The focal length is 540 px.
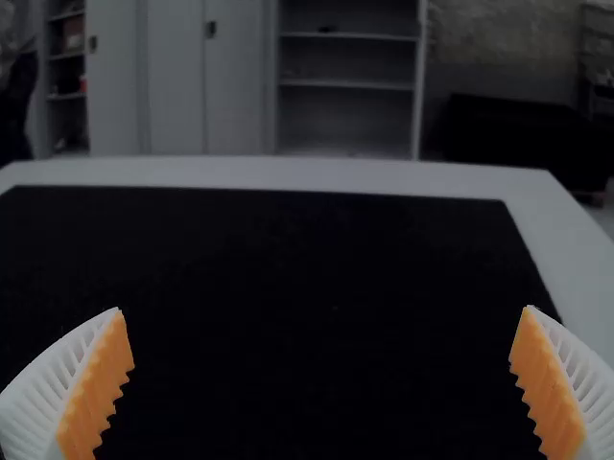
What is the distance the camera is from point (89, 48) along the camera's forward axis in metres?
3.222

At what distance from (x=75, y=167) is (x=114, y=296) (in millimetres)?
707

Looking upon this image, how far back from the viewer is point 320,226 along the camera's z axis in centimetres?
75.9

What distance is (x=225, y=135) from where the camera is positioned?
3.740 meters

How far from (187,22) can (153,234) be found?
3205 mm

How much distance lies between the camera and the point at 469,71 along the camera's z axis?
3.753m

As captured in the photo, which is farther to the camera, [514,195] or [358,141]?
[358,141]

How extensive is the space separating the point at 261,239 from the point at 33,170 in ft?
2.570

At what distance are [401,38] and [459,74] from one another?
0.628 metres

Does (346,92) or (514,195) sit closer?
(514,195)

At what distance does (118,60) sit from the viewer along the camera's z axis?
11.430ft

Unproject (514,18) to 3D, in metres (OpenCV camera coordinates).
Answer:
(1.554, -1.716, 3.493)

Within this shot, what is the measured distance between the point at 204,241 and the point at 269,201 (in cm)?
17.3

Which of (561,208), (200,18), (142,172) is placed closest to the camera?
(561,208)

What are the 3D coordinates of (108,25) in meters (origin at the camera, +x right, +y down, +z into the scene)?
(-1.493, -1.563, 3.289)

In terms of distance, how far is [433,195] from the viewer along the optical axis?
929mm

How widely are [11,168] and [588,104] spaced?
3763 mm

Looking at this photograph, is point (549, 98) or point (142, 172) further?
point (549, 98)

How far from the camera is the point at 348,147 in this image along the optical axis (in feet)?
12.775

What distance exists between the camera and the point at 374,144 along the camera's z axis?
394.4cm

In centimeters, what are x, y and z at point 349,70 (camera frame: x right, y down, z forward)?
(26.3, -125.4, 375.4)

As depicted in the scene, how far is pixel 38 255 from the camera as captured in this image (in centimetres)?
66.5

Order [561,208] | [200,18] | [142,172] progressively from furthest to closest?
[200,18] > [142,172] > [561,208]
